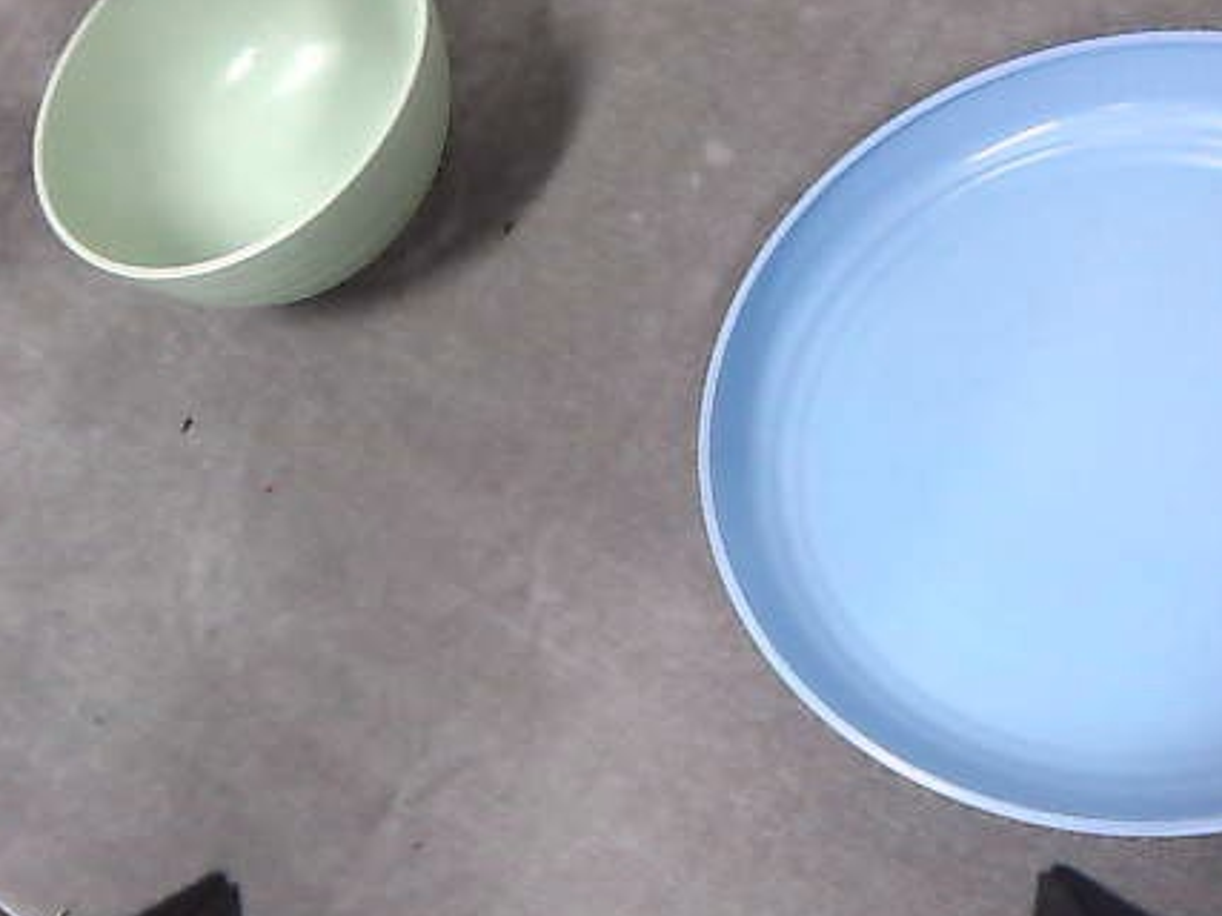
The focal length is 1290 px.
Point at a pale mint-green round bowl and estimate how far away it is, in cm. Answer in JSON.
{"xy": [244, 118], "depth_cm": 44.0}
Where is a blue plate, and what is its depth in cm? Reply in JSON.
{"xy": [1114, 465], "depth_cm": 31.4}
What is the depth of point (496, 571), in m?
0.364
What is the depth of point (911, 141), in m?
0.342
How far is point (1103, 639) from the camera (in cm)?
30.2
